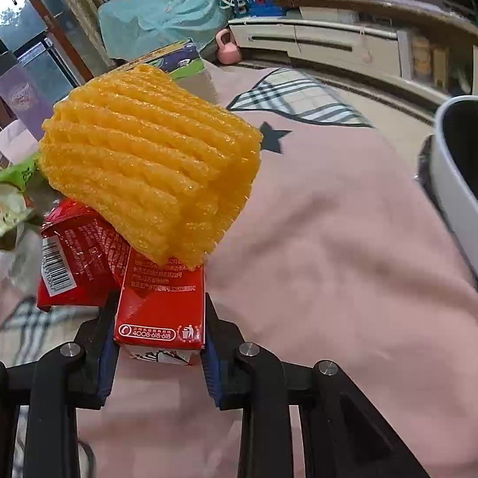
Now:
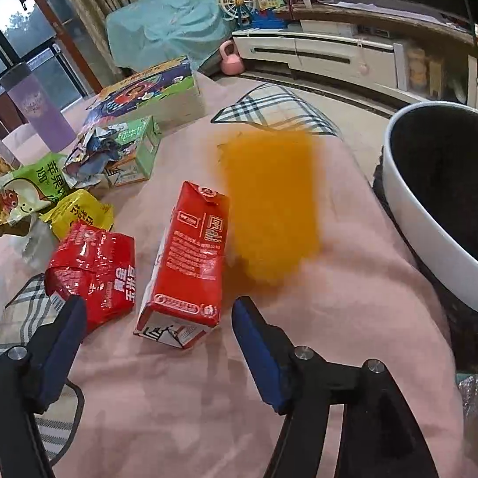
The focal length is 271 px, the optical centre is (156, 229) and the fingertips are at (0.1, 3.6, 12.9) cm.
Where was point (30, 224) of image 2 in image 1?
[16, 239]
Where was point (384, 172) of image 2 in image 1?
[435, 174]
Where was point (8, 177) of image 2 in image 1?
out of view
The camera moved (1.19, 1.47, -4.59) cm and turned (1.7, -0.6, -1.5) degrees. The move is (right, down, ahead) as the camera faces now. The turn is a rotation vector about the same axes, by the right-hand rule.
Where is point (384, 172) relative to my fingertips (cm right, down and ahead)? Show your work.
Match in image 1: (435, 174)
Lens distortion: too large to triangulate
Estimated depth ≈ 13.5 cm
Right of the camera ≈ 15.8 cm
Down from the camera ≈ -4.0 cm
From the fingertips = (right, down, depth) − fingertips = (15.8, -4.0, 13.5) − (0.1, 3.6, 12.9) = (15.7, -7.6, 0.6) cm
Is that point where the fingertips would close? no
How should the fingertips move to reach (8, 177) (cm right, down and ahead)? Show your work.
Match in image 1: out of view, so can't triangulate
Estimated depth ≈ 23.6 cm
Right of the camera ≈ -14.6 cm
Down from the camera ≈ -5.1 cm
From the fingertips = (right, down, depth) − fingertips = (-14.6, -5.1, 23.6) − (0.1, 3.6, 12.9) = (-14.7, -8.7, 10.7) cm
Is that point where the fingertips would close? no
